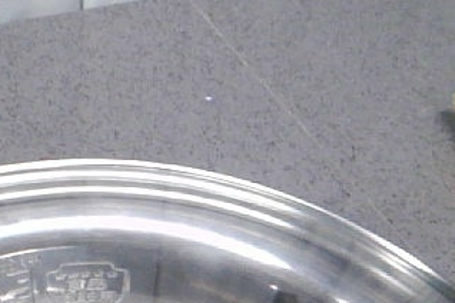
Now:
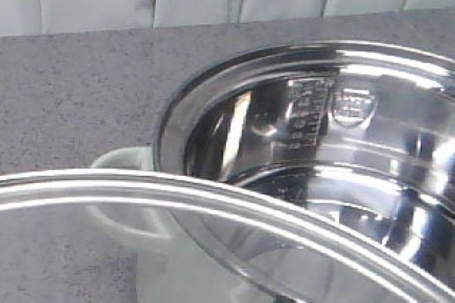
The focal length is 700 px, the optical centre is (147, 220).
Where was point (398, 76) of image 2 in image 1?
[167, 230]
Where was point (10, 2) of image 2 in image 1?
out of view
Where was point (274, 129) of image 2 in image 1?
out of view
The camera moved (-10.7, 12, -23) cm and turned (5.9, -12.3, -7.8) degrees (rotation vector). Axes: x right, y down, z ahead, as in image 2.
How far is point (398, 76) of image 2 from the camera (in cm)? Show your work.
In image 1: (167, 230)
Lens distortion: small
Without the rotation = (167, 230) rotated by (-5.9, 12.3, 7.8) degrees = (314, 317)
Shift in y = 317 − 76 = 241 px
Pixels from centre = 317 − 220 = 97 px
Depth = (focal length × move down − pixels from centre × move ahead) ÷ shift = (700 × 12 − 97 × (-23)) ÷ 241 = (8400 − (-2231)) ÷ 241 = 10631 ÷ 241 = 44.1 cm
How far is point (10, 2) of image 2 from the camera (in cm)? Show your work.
In image 1: out of view, so can't triangulate
Depth ≈ 69.8 cm
